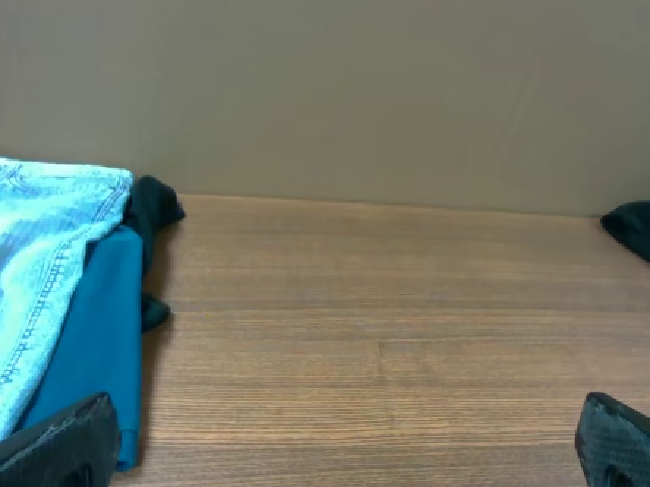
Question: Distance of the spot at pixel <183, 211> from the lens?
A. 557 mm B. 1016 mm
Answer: A

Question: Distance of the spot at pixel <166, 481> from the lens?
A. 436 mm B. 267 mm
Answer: B

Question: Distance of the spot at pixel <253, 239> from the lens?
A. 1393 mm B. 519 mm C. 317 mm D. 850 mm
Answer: B

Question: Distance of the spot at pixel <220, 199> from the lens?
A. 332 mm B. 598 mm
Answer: B

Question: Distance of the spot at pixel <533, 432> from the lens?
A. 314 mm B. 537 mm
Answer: A

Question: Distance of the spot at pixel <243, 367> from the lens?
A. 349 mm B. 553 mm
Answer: A

